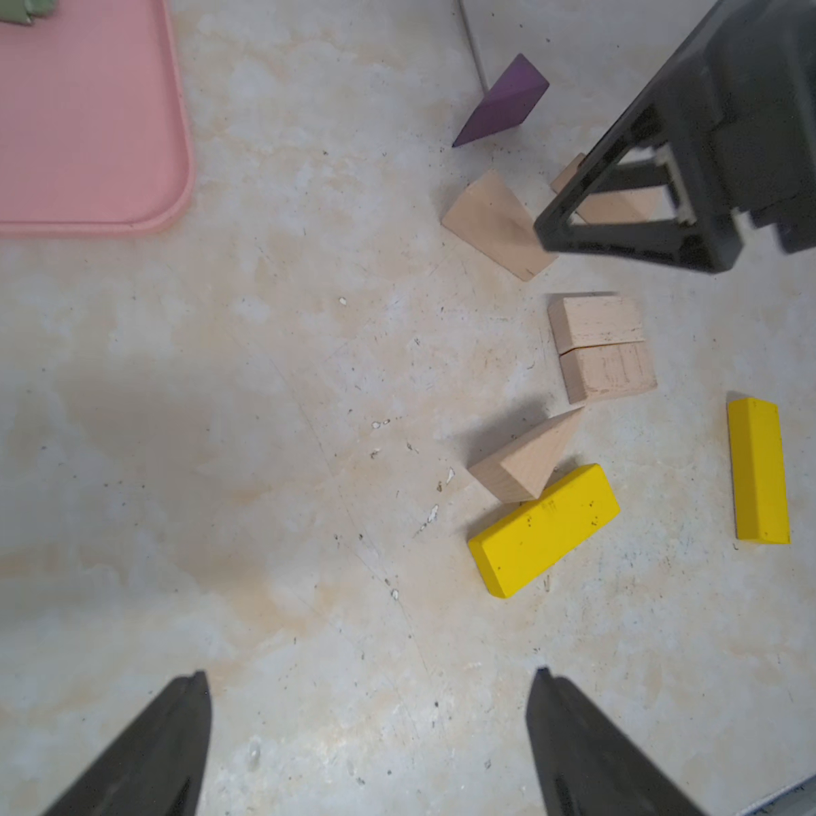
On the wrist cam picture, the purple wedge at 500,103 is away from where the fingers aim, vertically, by 12.3 cm up.
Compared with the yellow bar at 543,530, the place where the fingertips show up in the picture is lower.
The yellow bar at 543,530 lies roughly 17.4 cm from the fingertips.
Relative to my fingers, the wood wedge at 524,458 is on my right.
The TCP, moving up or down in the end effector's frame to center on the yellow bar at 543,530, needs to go 6.6 cm down.
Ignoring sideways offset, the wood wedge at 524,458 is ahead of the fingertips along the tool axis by 13.0 cm.
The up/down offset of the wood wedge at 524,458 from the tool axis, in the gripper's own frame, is 2.9 cm down.
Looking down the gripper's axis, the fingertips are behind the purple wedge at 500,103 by 25.6 cm.
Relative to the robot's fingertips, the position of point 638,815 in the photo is lower.
